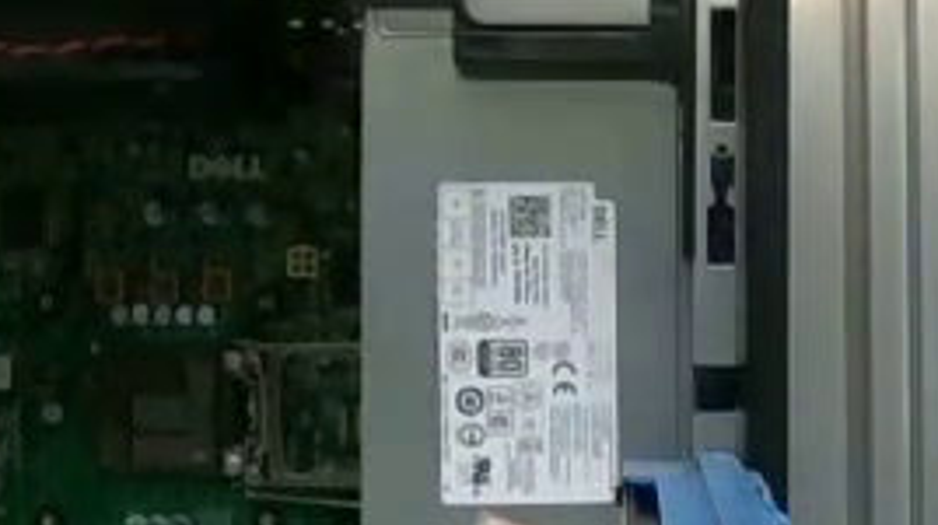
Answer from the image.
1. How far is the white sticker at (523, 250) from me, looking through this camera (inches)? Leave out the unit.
13.2
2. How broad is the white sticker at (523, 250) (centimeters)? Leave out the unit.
4.2
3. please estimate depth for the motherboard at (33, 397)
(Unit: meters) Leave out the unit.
0.474
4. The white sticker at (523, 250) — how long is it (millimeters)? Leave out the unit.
77
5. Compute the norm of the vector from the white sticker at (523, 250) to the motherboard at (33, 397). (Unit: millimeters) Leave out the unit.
231
